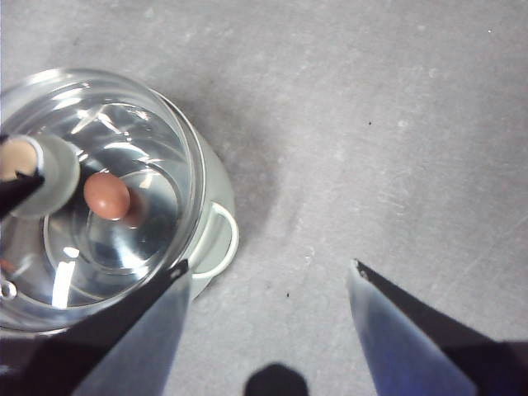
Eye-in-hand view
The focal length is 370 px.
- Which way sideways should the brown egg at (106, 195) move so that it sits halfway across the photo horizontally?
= right
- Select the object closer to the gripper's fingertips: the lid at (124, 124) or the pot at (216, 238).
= pot
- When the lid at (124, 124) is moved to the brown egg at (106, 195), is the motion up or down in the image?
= down
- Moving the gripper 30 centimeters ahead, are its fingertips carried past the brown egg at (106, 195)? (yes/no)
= Yes.
